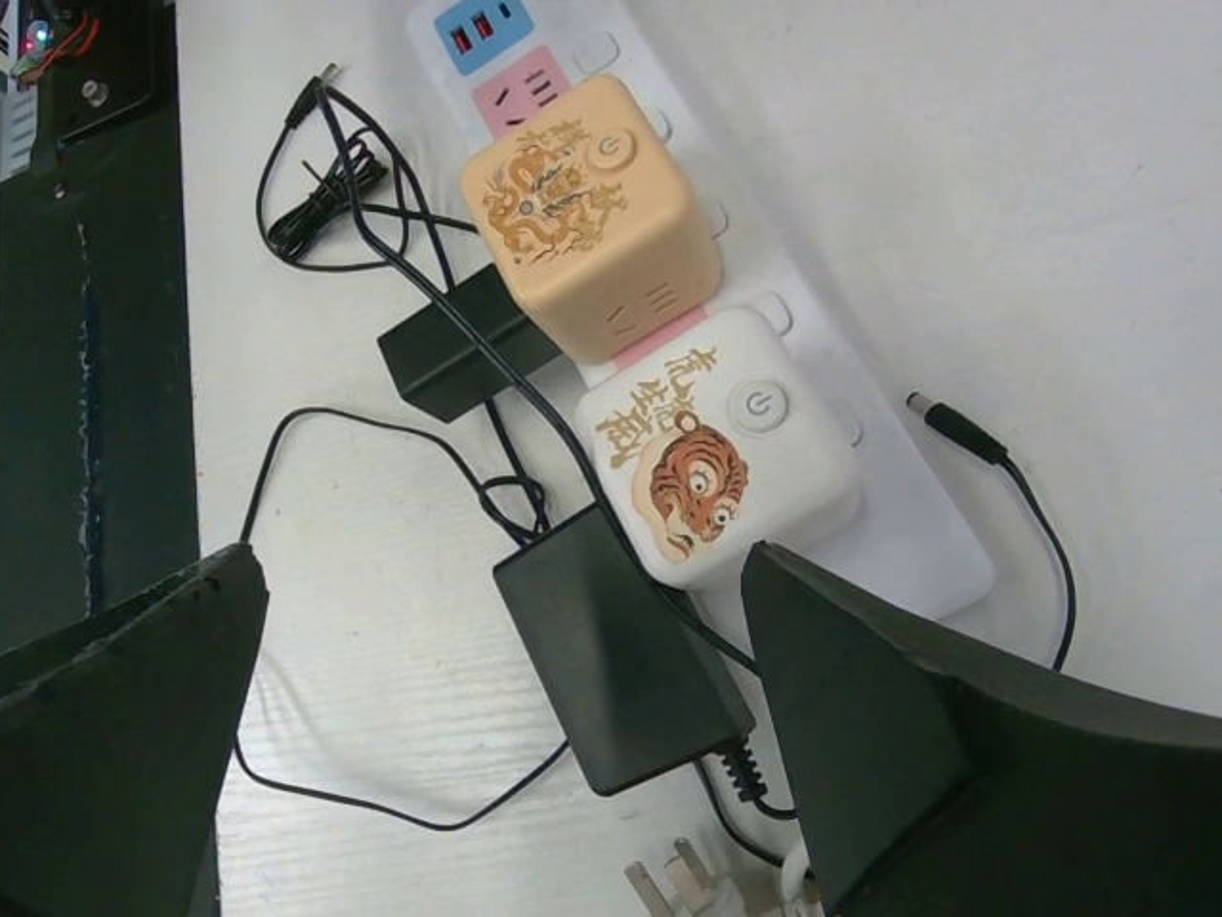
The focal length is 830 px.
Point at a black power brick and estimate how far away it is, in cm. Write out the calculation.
Pixel: (638, 682)
Edges: (559, 526), (678, 765)
Apparent size = sqrt((678 - 559)^2 + (765 - 526)^2) = 267 px
True size: about 7.0 cm
Depth = focal length * true size / apparent size = 830 * 7.0 / 267 = 21.8 cm
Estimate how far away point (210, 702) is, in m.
0.122
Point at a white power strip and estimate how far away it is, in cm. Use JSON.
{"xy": [503, 52], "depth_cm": 32.3}
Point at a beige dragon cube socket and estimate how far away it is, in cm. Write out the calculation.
Pixel: (575, 190)
Edges: (529, 121), (654, 329)
Apparent size = sqrt((654 - 529)^2 + (329 - 121)^2) = 243 px
True size: about 7.2 cm
Depth = focal length * true size / apparent size = 830 * 7.2 / 243 = 24.6 cm
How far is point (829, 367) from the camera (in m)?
0.255
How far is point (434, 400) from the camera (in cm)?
26.9
